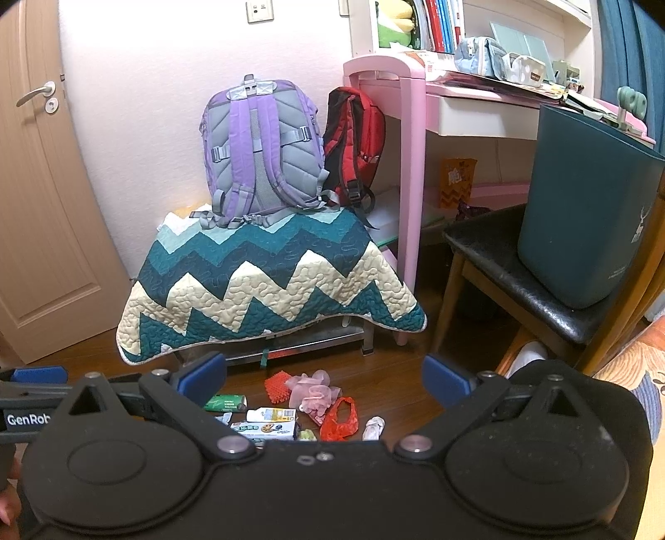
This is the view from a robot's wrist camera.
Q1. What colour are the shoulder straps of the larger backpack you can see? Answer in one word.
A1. Purple

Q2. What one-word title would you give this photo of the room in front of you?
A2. Bedroom

Q3. So which is further, the point at column 283, row 222 or the point at column 180, row 195? Answer in a sentence.
A3. From the camera's viewpoint, the farther of the point at column 283, row 222 and the point at column 180, row 195 is the point at column 180, row 195.

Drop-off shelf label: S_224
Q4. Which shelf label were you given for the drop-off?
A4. The drop-off shelf label is S_224.

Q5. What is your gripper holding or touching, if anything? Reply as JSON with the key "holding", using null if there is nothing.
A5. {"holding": null}

Q6. Check whether the box at column 266, row 430 lies at a greater depth than the dark teal bin at column 581, row 208. Yes or no?
A6. yes

Q7. Calculate the distance from the red bag at column 340, row 420 to the dark teal bin at column 581, row 208. I need it in mm. Answer in a sentence.
A7. The Euclidean distance from the red bag at column 340, row 420 to the dark teal bin at column 581, row 208 measures 722 mm.

